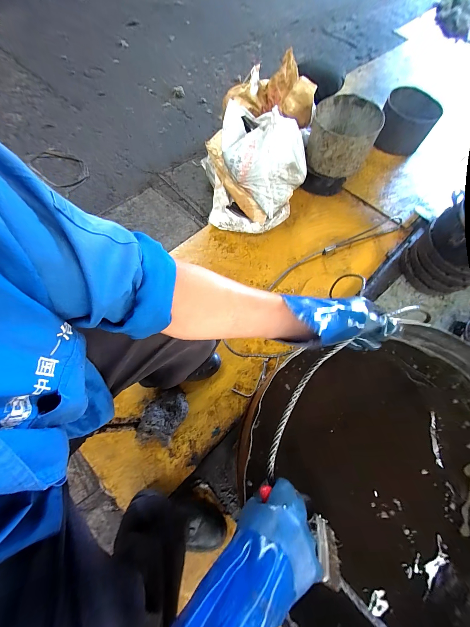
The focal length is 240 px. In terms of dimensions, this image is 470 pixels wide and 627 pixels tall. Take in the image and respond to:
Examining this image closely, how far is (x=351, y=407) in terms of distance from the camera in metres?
0.483

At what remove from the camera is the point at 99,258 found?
229 millimetres

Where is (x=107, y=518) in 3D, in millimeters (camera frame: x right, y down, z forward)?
(-367, 589, 700)

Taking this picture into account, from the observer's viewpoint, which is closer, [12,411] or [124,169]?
[12,411]

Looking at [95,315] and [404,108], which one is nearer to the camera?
[95,315]

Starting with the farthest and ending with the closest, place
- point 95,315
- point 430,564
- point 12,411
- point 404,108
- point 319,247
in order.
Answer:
point 404,108 → point 319,247 → point 430,564 → point 95,315 → point 12,411

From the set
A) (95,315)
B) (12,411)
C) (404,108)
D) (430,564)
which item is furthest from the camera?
(404,108)

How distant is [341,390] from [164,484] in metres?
0.608

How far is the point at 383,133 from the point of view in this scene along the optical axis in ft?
3.957

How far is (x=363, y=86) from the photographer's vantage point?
1.579m

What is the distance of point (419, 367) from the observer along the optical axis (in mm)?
542

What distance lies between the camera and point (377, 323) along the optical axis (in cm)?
36.2

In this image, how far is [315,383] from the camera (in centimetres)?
51.7

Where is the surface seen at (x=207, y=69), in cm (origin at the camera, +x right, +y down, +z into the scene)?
(-18.4, -164.8, 164.8)

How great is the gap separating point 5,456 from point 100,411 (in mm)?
225

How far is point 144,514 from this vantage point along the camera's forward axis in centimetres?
58.0

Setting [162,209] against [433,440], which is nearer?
[433,440]

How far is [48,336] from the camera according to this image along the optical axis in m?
0.219

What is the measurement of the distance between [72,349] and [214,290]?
172 millimetres

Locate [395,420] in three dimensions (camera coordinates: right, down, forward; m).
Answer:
(0.326, 0.217, 0.495)

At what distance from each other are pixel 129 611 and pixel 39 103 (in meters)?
2.083

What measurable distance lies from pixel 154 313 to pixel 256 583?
299 mm

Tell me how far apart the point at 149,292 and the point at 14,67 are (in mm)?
2185
